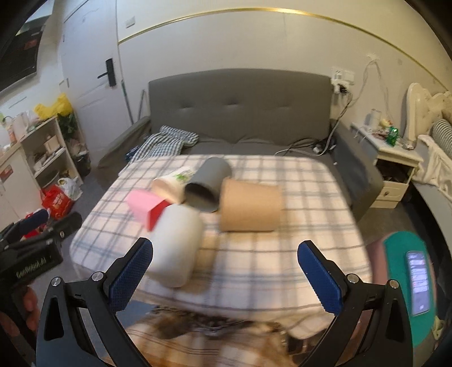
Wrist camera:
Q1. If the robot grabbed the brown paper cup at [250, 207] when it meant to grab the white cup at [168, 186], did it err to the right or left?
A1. right

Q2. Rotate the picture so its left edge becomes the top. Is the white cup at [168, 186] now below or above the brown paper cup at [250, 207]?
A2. above

